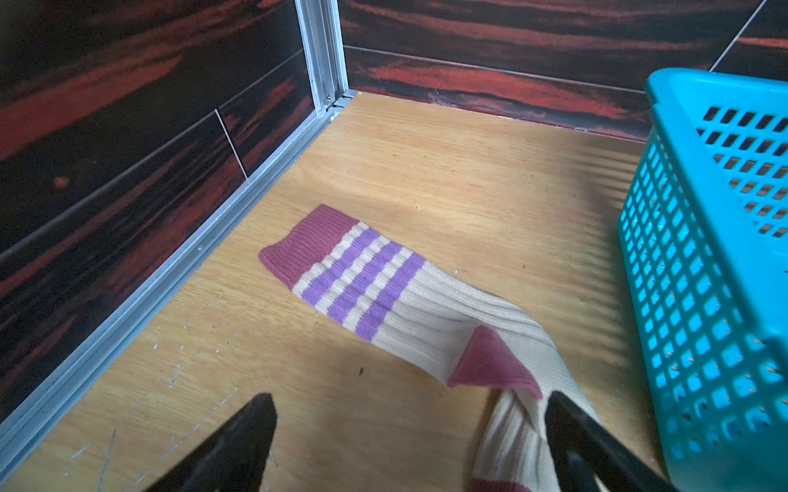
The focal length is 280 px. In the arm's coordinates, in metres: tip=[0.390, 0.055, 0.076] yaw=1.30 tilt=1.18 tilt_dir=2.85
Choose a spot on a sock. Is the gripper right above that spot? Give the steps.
Sock: pixel (444, 325)
Where the gripper would land: (394, 436)
Error right in the picture ≈ 0.032 m
Error up in the picture ≈ 0.058 m
Picture right, in the arm's axes = (cos(yaw), sin(yaw)) = (cos(1.30), sin(1.30)) = (0.267, 0.964)
Picture up, in the arm's axes = (-sin(yaw), cos(yaw)) = (-0.964, 0.267)
Move = error right × picture right + error up × picture up = 0.032 × (0.267, 0.964) + 0.058 × (-0.964, 0.267) = (-0.047, 0.046) m
Goal = tip + move = (0.390, 0.055) + (-0.047, 0.046) = (0.343, 0.101) m
Distance to move = √((-0.047)² + 0.046²) = 0.066 m
Lined up (within 0.02 m)? 0.066 ≥ 0.02, so no
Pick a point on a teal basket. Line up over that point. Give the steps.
Teal basket: pixel (704, 217)
Where the gripper would land: (394, 436)
Error right in the picture ≈ 0.128 m
Error up in the picture ≈ 0.060 m
Picture right, in the arm's axes = (cos(yaw), sin(yaw)) = (cos(1.30), sin(1.30)) = (0.267, 0.964)
Picture up, in the arm's axes = (-sin(yaw), cos(yaw)) = (-0.964, 0.267)
Move = error right × picture right + error up × picture up = 0.128 × (0.267, 0.964) + 0.060 × (-0.964, 0.267) = (-0.024, 0.139) m
Goal = tip + move = (0.390, 0.055) + (-0.024, 0.139) = (0.366, 0.194) m
Distance to move = √((-0.024)² + 0.139²) = 0.141 m
Already lined up (within 0.02 m)? 0.141 ≥ 0.02, so no
